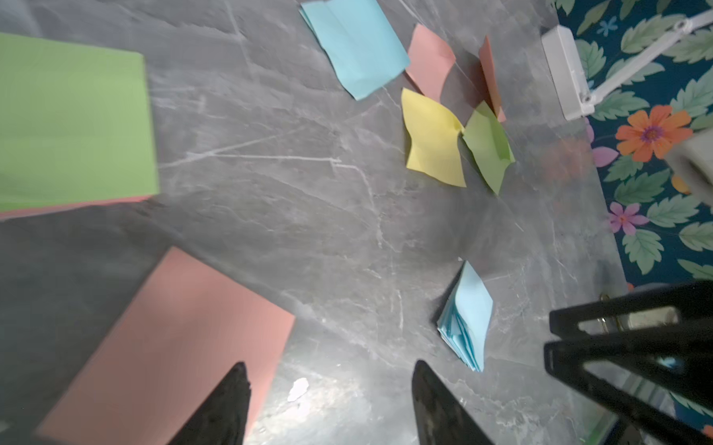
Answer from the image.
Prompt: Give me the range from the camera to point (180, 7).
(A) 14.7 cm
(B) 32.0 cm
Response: A

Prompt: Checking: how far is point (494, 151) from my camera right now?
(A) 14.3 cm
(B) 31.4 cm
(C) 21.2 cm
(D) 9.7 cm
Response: B

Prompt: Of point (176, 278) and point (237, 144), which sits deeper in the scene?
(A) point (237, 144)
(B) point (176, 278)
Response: A

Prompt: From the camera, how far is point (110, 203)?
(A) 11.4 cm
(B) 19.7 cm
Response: A

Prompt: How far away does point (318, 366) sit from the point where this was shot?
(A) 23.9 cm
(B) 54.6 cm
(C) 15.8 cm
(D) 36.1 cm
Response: C

